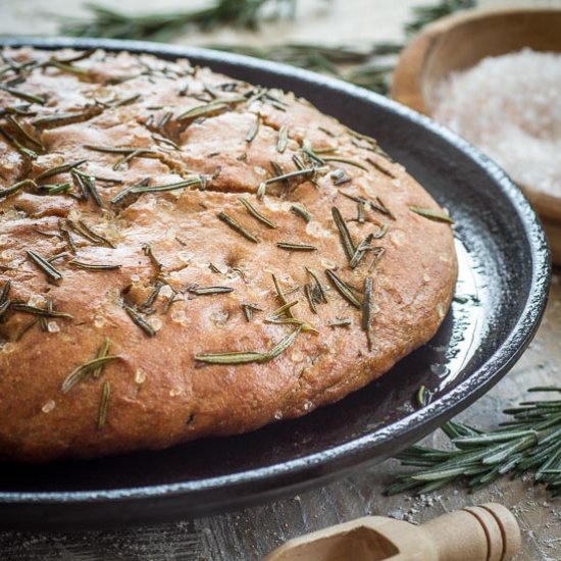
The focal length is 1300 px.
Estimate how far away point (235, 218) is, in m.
0.501
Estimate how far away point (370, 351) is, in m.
0.488
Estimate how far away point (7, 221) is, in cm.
48.6
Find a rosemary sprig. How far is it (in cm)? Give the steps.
Pixel: (250, 354)
Edges: (195, 359), (295, 340)
Size in the image = √((295 - 195)² + (359 - 340)²) = 102 px
True size ≈ 3.6 cm
Depth = focal length × true size / size in the image = 1300 × 3.6 / 102 = 45.9 cm
